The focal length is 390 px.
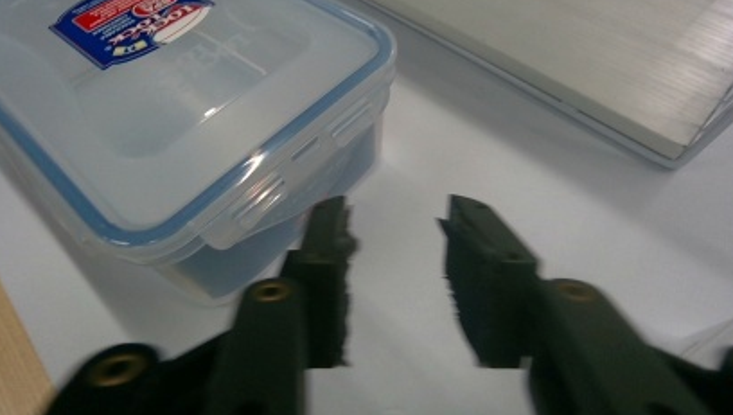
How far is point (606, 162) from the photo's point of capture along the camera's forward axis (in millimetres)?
198

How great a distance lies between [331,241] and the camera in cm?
8.3

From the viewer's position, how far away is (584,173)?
0.20 metres

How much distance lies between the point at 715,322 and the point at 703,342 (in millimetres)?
11

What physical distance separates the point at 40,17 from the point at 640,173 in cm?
27.9

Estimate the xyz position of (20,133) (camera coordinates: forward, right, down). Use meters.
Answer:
(0.129, -0.116, -0.025)

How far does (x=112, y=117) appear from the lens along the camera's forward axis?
5.28 inches

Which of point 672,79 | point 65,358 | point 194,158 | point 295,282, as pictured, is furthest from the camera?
point 672,79

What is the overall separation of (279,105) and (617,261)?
0.513 ft

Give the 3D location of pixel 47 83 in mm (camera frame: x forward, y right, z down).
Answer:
(140, -116, -45)

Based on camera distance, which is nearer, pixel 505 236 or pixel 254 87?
pixel 505 236

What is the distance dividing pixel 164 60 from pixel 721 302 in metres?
0.24

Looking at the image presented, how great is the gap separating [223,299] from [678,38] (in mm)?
282

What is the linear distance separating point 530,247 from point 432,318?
57 mm

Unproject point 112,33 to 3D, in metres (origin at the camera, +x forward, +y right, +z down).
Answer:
(0.154, -0.101, -0.070)

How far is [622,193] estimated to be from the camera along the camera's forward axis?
18.8cm

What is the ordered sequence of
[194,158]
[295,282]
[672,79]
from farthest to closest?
[672,79] → [194,158] → [295,282]

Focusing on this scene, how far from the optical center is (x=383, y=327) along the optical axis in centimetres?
15.9

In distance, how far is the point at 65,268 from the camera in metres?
0.18

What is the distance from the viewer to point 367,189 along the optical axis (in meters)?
0.19

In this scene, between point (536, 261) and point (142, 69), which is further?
point (142, 69)

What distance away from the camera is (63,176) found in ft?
0.40

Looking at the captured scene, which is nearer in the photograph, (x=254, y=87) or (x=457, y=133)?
(x=254, y=87)
